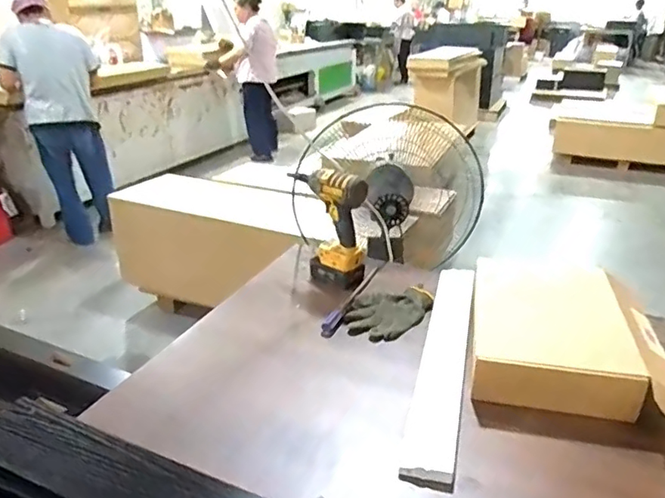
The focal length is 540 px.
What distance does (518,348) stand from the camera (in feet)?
2.833

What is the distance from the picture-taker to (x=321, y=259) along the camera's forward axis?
117.0cm

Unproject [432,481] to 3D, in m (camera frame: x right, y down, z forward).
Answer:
(0.135, 0.311, 0.715)

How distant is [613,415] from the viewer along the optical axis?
0.782 m

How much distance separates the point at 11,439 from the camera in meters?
0.644

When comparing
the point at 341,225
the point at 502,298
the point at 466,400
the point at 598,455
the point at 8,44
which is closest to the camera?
the point at 598,455

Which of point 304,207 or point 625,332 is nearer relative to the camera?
point 625,332

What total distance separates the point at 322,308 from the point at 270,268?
0.569 ft

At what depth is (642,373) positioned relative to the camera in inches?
30.53

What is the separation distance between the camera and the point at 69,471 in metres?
0.601

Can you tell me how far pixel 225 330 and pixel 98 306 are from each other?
1.755 meters

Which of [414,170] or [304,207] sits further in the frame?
[414,170]

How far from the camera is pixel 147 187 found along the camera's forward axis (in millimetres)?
2658

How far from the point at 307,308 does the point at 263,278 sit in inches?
5.43

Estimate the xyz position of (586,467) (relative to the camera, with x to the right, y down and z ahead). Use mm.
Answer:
(362, 313, 749)

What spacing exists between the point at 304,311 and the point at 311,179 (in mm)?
269

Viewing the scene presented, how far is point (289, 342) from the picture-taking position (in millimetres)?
1006

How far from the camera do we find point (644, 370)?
778mm

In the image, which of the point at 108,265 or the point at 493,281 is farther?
the point at 108,265

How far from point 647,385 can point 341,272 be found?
0.615 metres

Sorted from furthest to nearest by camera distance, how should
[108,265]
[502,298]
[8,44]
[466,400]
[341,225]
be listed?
[108,265] → [8,44] → [341,225] → [502,298] → [466,400]

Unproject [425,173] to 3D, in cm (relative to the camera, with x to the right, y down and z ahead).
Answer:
(49.5, -39.5, 282.8)

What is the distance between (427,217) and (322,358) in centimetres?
155.0
